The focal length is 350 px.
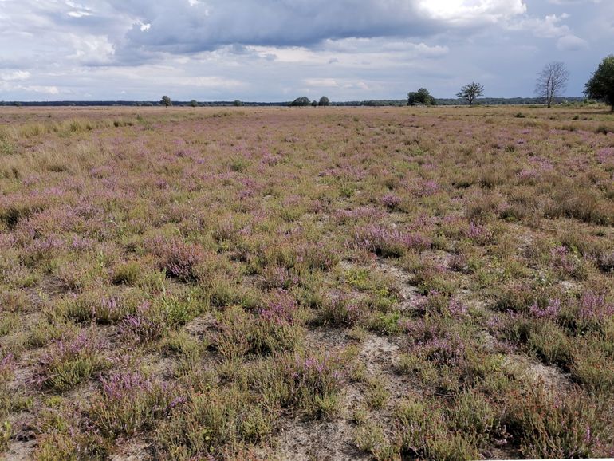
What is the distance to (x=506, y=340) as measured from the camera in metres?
4.30

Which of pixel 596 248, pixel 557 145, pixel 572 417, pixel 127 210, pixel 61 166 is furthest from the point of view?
pixel 557 145

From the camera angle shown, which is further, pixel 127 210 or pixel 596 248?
pixel 127 210

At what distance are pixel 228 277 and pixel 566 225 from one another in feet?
25.4

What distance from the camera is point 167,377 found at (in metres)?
3.86

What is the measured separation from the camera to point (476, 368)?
12.5ft

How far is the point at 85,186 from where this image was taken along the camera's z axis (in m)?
11.3

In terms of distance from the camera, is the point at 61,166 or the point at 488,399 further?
the point at 61,166

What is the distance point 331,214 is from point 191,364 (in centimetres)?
629

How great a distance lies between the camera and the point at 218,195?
10.9 meters

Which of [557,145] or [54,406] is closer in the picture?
[54,406]

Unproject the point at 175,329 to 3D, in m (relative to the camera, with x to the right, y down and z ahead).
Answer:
(-1.74, 1.30, 4.62)

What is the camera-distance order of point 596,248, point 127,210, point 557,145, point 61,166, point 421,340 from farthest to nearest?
1. point 557,145
2. point 61,166
3. point 127,210
4. point 596,248
5. point 421,340

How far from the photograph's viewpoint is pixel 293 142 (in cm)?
2434

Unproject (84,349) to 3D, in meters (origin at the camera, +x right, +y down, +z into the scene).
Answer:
(-2.54, 1.36, 4.00)

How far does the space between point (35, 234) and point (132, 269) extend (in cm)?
334

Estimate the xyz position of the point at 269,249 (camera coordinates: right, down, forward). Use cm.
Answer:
(-74, 37, 683)

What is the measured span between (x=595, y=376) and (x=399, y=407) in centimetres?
202

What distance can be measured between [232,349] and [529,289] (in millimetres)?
4409

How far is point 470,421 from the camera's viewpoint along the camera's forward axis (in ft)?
10.3

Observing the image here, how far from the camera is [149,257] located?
650 centimetres

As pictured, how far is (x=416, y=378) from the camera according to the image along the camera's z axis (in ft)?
12.5

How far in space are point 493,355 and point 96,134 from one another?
1192 inches
